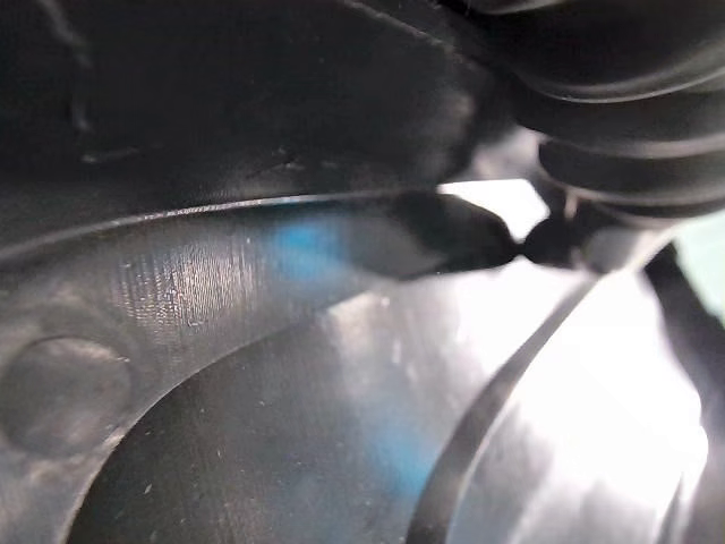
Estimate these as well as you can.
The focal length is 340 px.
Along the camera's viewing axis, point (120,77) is 74mm out.
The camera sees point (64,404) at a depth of 92mm.
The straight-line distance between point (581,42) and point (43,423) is 142mm.
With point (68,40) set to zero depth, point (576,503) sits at 56mm.
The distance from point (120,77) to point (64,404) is 85mm.
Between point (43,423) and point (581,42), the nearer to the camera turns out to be point (581,42).
